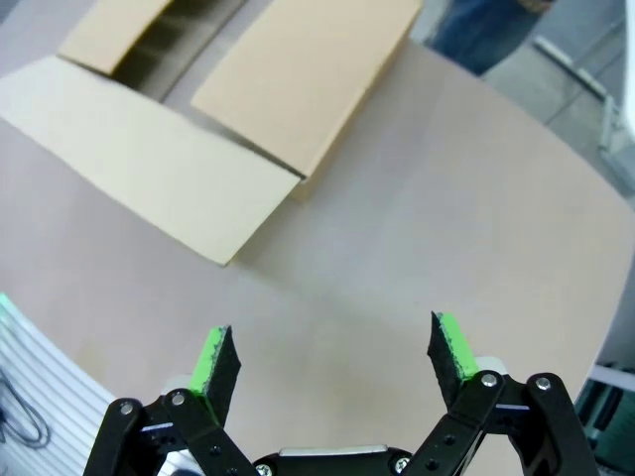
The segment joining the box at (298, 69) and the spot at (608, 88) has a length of 200.7 cm.
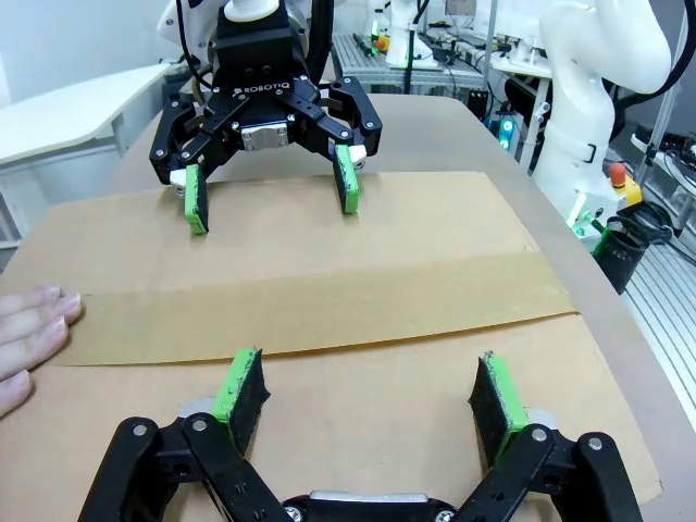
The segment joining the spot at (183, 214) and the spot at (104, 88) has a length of 103.1 cm.
